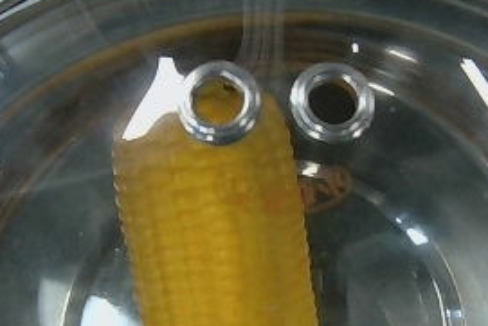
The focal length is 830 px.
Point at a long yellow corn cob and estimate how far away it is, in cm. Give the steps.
Pixel: (213, 215)
Endpoints: (134, 276), (305, 242)
Size in the image = √((305 − 134)² + (276 − 242)²) = 174 px
Physical size ≈ 4.9 cm
Depth = focal length × physical size ÷ size in the image = 830 × 4.9 ÷ 174 = 23.4 cm
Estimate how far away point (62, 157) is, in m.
0.212
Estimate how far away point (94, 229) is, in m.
0.246
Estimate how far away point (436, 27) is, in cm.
18.8
